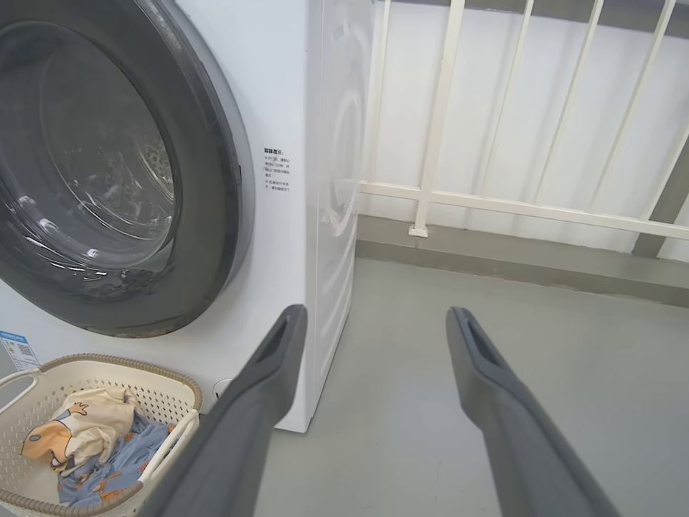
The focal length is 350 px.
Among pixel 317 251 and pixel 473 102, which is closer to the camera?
pixel 317 251

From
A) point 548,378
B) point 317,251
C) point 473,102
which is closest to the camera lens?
point 317,251

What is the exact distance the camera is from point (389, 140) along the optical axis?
1213 mm

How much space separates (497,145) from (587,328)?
62.3 centimetres

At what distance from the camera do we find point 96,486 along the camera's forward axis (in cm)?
48.8

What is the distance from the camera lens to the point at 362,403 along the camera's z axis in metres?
0.70

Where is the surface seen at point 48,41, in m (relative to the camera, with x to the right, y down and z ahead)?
(-0.329, -0.241, 0.395)

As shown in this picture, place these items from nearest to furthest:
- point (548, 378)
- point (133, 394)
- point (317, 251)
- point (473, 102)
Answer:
point (317, 251)
point (133, 394)
point (548, 378)
point (473, 102)

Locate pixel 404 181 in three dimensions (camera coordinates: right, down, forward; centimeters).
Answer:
(21.2, -27.4, 125.9)

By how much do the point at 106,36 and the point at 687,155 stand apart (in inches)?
56.67

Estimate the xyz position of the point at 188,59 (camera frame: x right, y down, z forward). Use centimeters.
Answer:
(-13.9, -17.8, 32.1)

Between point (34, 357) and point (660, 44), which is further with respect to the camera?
point (660, 44)

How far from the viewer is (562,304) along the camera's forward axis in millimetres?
1051

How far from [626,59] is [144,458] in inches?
58.22

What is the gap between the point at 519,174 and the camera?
1.19m

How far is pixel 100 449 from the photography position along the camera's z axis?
52.6 centimetres

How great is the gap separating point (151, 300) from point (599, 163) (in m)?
1.30

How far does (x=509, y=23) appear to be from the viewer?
3.369ft

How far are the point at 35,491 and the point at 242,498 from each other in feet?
2.27

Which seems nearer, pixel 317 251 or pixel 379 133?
pixel 317 251

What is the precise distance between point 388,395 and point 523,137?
3.079 feet

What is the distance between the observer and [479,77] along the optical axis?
1.11 meters

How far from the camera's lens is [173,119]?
1.186ft
